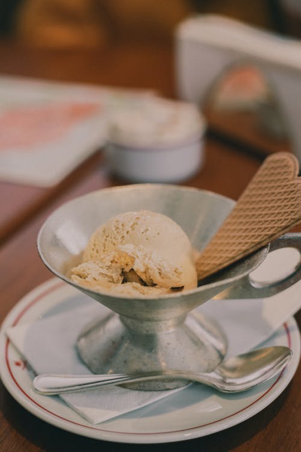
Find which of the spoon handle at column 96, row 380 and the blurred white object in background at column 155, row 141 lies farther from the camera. The blurred white object in background is farther.
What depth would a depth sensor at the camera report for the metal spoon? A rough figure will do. Somewhere near 16 in.
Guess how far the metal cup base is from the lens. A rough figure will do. 16 in, roughly.
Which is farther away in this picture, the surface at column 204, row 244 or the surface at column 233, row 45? The surface at column 233, row 45 is the more distant one.
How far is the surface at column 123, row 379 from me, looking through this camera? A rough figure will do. Looks like 16 in.
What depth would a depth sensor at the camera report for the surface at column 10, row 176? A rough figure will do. Depth: 27 in.
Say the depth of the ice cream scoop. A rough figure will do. Approximately 16 in.
